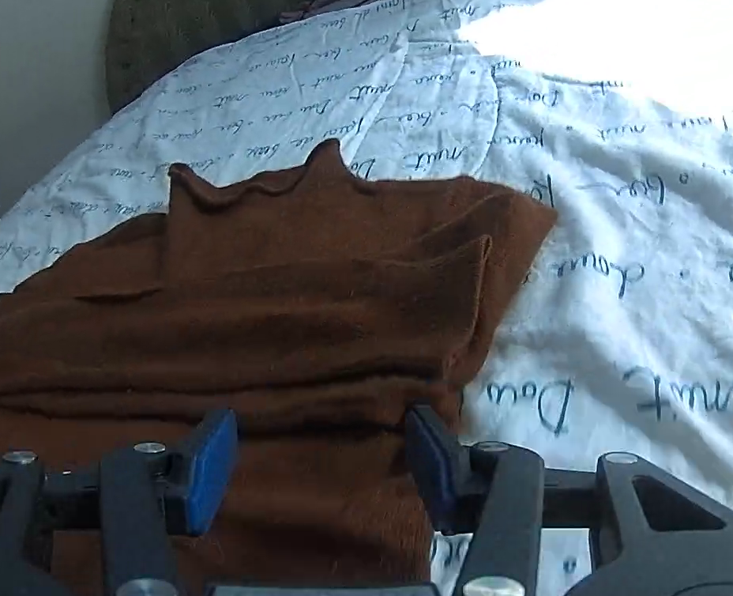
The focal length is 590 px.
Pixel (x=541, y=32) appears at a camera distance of 48.0 centimetres.
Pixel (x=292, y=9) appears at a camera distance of 119.5 centimetres.
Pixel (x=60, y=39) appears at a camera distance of 107.8 centimetres.
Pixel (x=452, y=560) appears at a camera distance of 18.2 centimetres.
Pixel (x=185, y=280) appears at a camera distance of 36.7 centimetres.
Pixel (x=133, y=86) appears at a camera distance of 115.2 centimetres.
